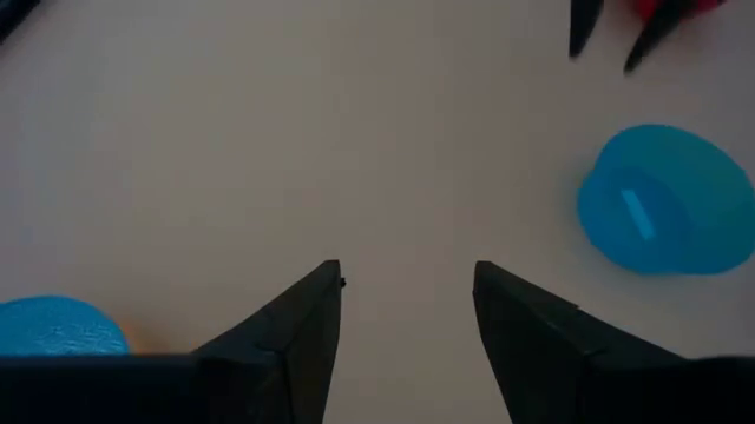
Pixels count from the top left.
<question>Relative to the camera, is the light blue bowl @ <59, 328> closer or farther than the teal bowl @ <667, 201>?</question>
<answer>closer</answer>
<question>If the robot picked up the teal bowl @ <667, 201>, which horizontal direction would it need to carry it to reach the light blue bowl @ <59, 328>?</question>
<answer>left</answer>
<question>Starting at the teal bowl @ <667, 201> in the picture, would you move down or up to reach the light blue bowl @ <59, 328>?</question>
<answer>down</answer>
